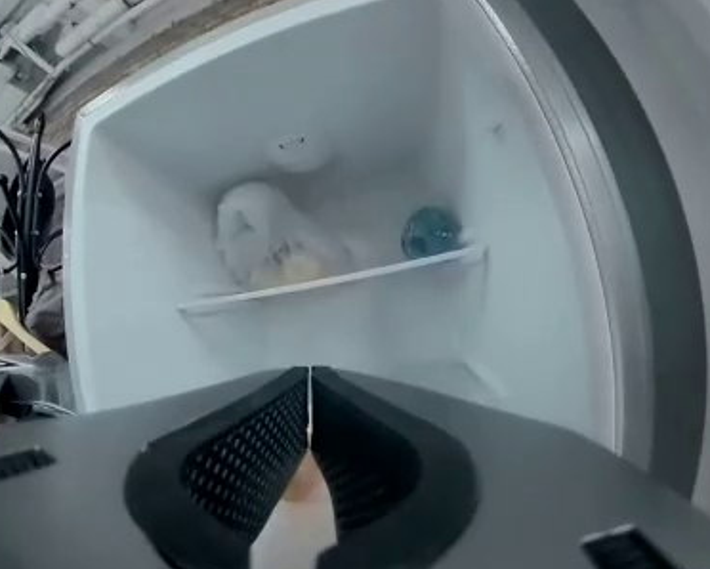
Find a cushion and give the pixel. Not visible.
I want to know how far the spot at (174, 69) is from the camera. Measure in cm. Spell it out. Twenty centimetres.
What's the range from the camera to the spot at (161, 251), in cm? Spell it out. Thirty-four centimetres.
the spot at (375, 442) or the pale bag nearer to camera The spot at (375, 442).
